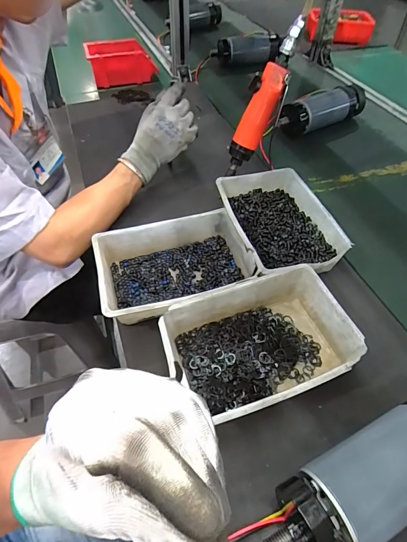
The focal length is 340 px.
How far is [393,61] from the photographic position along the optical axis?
120.6 cm

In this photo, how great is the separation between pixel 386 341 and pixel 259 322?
0.520 feet

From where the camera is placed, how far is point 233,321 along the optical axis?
44.2 centimetres

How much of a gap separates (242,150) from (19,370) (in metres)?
1.16

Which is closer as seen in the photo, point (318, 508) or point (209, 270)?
point (318, 508)

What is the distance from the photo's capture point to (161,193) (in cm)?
64.3

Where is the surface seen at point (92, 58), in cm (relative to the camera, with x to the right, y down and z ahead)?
(-29.4, -56.5, 90.6)

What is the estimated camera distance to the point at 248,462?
343mm

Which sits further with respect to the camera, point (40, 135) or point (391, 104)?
point (391, 104)

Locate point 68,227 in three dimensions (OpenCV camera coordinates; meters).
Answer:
(-0.199, -0.064, 0.504)

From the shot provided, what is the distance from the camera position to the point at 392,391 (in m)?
0.39

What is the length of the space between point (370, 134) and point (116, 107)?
0.64 meters

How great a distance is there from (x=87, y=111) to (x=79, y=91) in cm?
8.4

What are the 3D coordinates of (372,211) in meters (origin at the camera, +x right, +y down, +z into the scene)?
(0.314, -0.110, 0.637)

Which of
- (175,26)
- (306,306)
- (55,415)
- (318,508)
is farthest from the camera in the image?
(175,26)

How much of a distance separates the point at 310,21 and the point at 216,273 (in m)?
1.20

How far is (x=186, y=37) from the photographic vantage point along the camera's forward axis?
0.93 metres

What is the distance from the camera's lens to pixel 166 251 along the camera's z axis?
528mm

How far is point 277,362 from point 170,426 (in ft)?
0.88

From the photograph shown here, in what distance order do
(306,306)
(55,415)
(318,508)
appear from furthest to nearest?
(306,306), (318,508), (55,415)

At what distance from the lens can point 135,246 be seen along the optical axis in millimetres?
508

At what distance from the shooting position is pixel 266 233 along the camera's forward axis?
538mm
